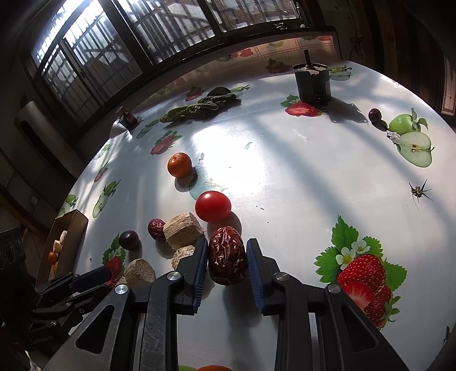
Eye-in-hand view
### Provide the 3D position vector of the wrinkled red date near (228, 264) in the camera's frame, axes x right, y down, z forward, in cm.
[0.2, 4.4, 10.7]

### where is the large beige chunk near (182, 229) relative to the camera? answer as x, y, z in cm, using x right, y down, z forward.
[-3.7, 2.9, 14.8]

